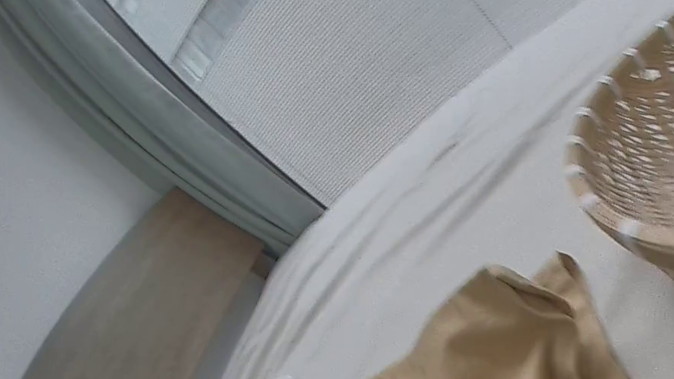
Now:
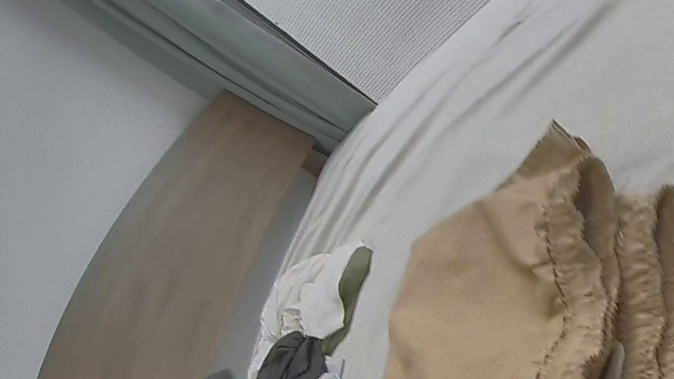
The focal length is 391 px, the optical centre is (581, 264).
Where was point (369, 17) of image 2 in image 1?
[321, 124]
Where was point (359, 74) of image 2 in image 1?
[311, 177]
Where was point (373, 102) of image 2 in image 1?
[323, 208]
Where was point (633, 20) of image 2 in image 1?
[549, 165]
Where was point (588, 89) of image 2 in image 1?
[498, 248]
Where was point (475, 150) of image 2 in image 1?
[395, 299]
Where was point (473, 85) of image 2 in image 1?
[403, 216]
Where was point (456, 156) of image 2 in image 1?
[377, 301]
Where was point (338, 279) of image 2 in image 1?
out of view
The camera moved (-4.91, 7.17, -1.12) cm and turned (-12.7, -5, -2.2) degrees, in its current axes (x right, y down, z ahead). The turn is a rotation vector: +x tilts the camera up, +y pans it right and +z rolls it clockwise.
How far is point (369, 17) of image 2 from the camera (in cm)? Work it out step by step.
Match in image 1: (321, 124)
Lens distortion: too large to triangulate
Depth by eye: about 103.0 cm
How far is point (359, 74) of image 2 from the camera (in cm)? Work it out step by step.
Match in image 1: (311, 177)
Lens distortion: too large to triangulate
Depth by eye: about 116.0 cm
